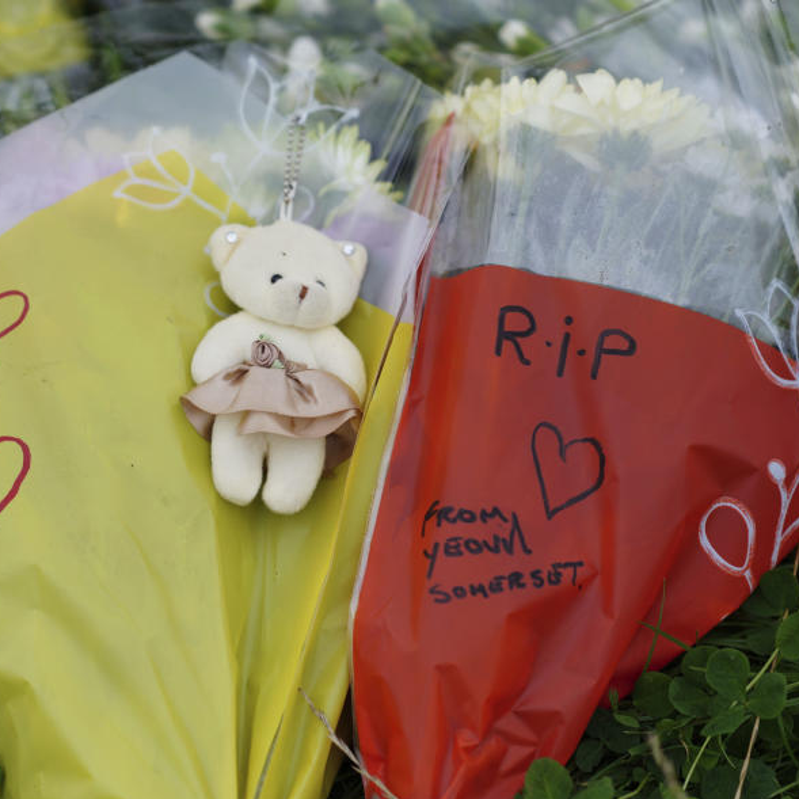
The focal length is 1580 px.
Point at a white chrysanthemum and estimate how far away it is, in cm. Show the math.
Location: (627, 118)
Edges: (558, 118), (710, 120)
Apparent size = √((710 − 558)² + (120 − 118)²) = 152 px
True size ≈ 6.4 cm
Depth = focal length × true size ÷ apparent size = 1580 × 6.4 ÷ 152 = 66.5 cm
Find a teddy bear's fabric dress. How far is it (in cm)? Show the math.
Location: (280, 402)
Edges: (197, 385), (361, 417)
Apparent size = √((361 − 197)² + (417 − 385)²) = 167 px
True size ≈ 6.9 cm
Depth = focal length × true size ÷ apparent size = 1580 × 6.9 ÷ 167 = 65.3 cm
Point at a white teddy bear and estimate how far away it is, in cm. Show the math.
Location: (280, 364)
Edges: (269, 508), (290, 223)
Apparent size = √((290 − 269)² + (508 − 223)²) = 286 px
True size ≈ 12.1 cm
Depth = focal length × true size ÷ apparent size = 1580 × 12.1 ÷ 286 = 66.8 cm
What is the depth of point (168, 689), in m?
0.626
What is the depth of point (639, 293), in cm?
65.5
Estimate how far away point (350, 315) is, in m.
0.701
